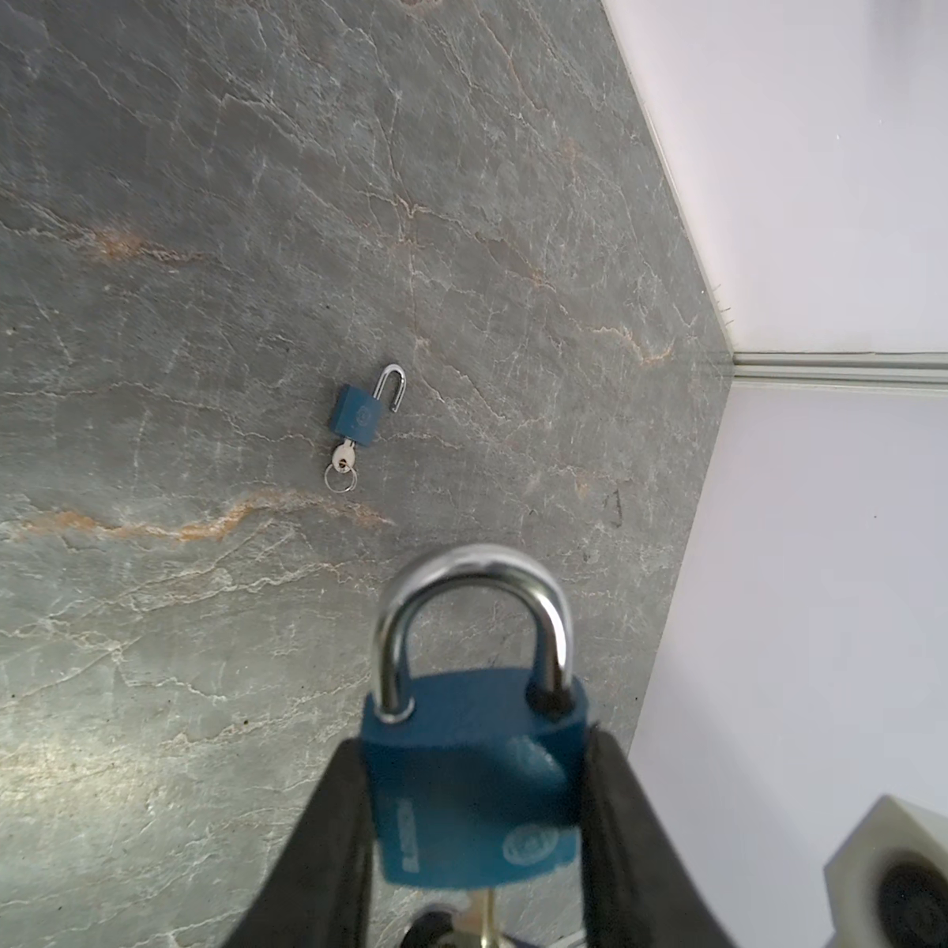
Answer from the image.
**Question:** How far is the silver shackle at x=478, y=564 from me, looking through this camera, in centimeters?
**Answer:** Approximately 7.7cm.

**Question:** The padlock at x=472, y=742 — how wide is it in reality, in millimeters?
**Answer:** Around 35mm, I'd say.

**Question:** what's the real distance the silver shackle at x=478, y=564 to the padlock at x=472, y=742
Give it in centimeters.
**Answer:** approx 2.5cm

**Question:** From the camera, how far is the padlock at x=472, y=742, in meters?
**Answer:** Roughly 0.078m from the viewpoint.

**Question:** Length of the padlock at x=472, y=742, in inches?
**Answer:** 2.0in end to end.

